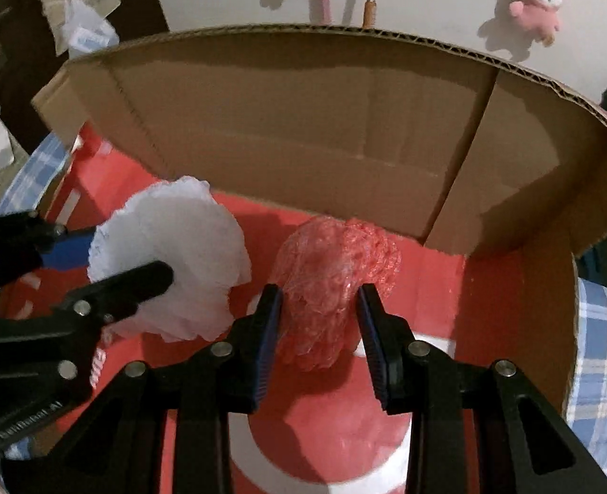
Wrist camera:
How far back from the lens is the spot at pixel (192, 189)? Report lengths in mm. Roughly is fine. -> 153
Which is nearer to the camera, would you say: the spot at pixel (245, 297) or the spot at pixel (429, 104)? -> spot at pixel (429, 104)
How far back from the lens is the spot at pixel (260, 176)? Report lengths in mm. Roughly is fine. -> 187
